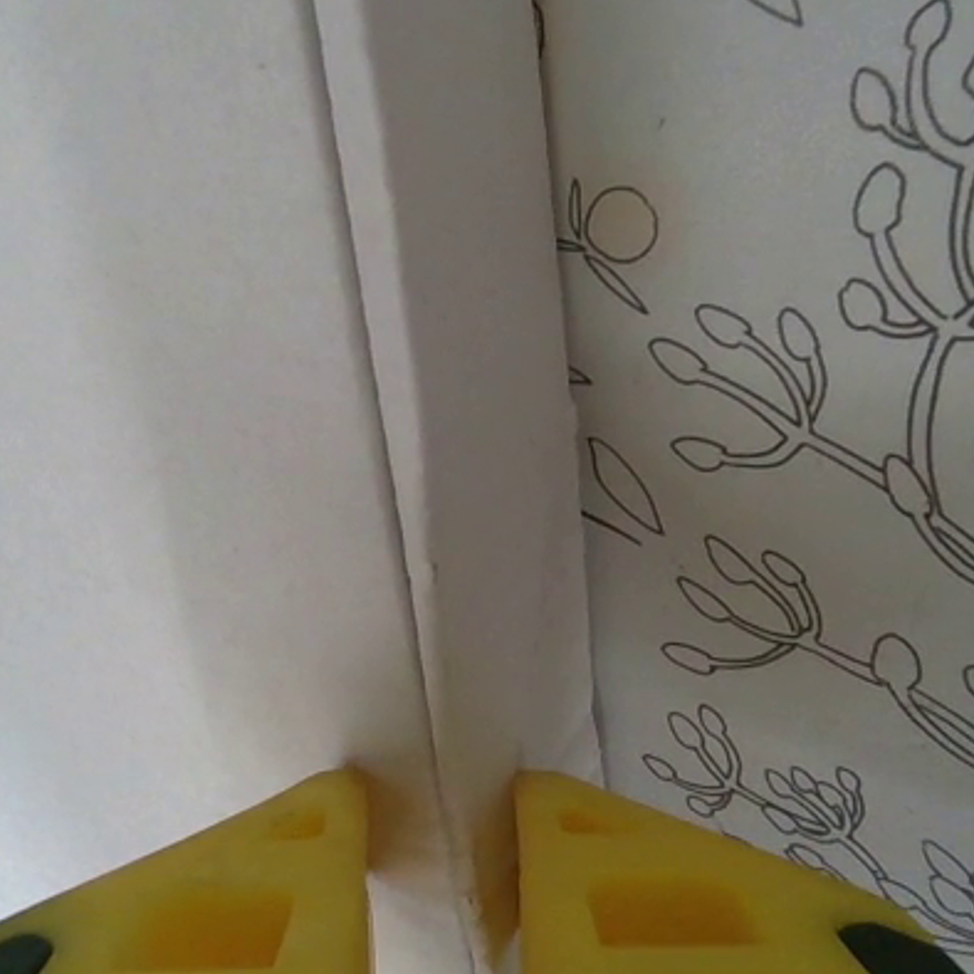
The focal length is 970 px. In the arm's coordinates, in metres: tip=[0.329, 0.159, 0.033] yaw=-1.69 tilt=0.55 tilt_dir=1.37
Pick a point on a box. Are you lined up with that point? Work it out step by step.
Box: pixel (107, 461)
Going straight down, the gripper lands at: (442, 821)
Offset right in the picture ≈ -0.032 m
Offset up in the picture ≈ 0.033 m
Picture right, in the arm's axes = (cos(yaw), sin(yaw)) = (cos(-1.69), sin(-1.69)) = (-0.119, -0.993)
Picture up, in the arm's axes = (-sin(yaw), cos(yaw)) = (0.993, -0.119)
Move = offset right × picture right + offset up × picture up = -0.032 × (-0.119, -0.993) + 0.033 × (0.993, -0.119) = (0.037, 0.028) m
Goal = tip + move = (0.329, 0.159) + (0.037, 0.028) = (0.366, 0.187) m
Distance to move = √(0.037² + 0.028²) = 0.046 m
Lined up (within 0.02 m)? 0.046 ≥ 0.02, so no
